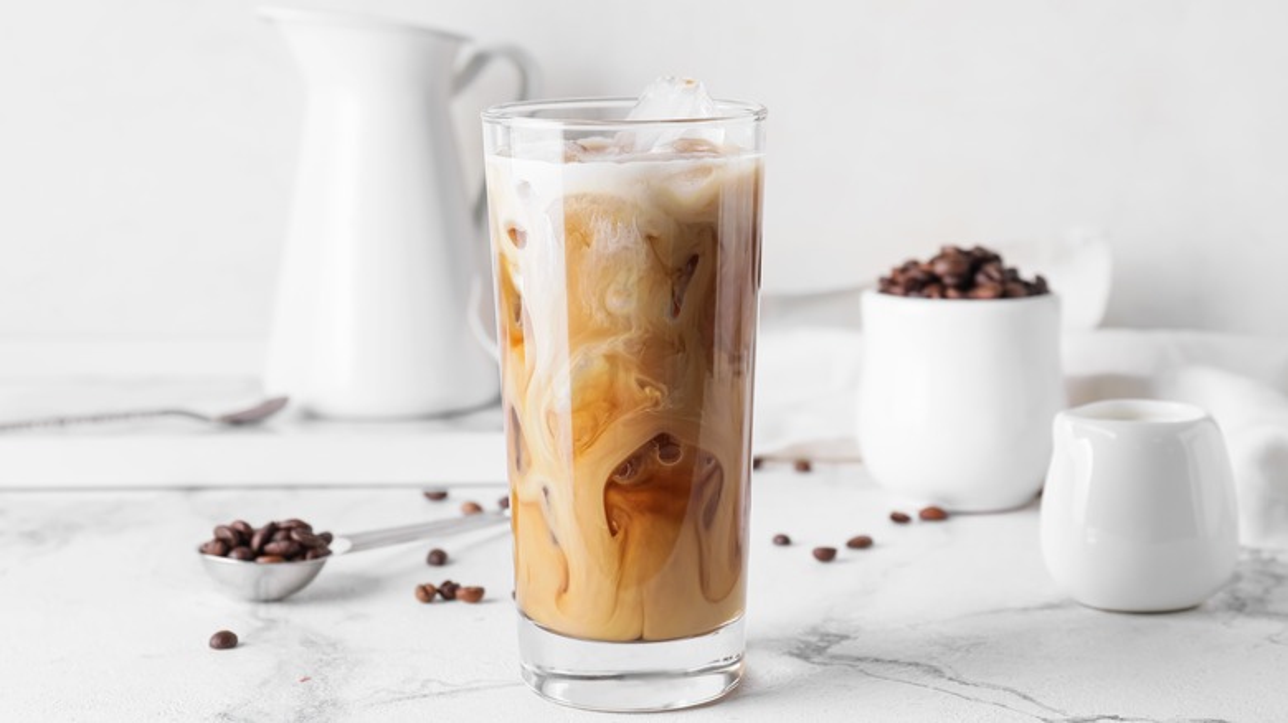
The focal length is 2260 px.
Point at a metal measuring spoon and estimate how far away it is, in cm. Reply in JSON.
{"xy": [344, 545], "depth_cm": 68.7}
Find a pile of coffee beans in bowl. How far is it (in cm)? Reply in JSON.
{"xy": [960, 278], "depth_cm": 76.4}
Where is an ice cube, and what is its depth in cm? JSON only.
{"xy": [672, 109], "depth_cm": 59.5}
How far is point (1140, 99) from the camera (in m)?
0.891
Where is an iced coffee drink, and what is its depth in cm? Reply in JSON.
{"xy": [626, 367], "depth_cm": 58.4}
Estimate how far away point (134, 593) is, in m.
0.682
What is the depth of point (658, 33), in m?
0.896
